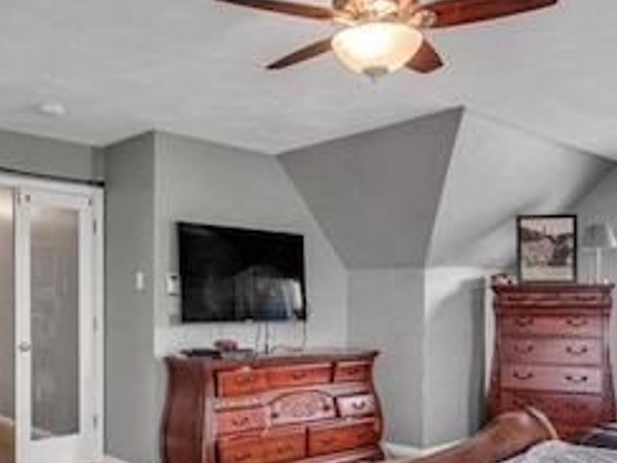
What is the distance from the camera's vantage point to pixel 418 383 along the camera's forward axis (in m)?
5.57

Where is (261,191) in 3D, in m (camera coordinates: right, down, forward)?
(-0.39, -0.31, 5.49)

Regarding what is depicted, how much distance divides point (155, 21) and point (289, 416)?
9.44 ft

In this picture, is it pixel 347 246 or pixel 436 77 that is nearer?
pixel 436 77

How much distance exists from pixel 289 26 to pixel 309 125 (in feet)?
5.57

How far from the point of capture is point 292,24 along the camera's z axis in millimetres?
3051

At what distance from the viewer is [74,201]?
507 cm

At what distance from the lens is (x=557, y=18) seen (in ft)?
10.2

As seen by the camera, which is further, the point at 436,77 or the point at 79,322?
the point at 79,322

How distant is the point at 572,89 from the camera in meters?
4.08

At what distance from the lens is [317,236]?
595cm

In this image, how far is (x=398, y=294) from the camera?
5.79 meters

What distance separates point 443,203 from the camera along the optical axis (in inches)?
198

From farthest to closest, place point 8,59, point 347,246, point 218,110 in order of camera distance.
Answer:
point 347,246, point 218,110, point 8,59

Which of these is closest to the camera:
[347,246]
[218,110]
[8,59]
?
[8,59]

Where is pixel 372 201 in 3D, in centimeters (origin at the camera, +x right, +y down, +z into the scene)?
(47, -22, 539)

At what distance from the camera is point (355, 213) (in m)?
5.60

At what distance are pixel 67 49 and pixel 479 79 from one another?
2.15 meters

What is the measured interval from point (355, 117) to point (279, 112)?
20.1 inches

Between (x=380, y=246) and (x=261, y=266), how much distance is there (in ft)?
3.44

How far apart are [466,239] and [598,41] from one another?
99.2 inches

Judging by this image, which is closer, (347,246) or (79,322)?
(79,322)

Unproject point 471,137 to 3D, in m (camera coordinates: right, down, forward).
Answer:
(1.03, -0.59, 4.64)
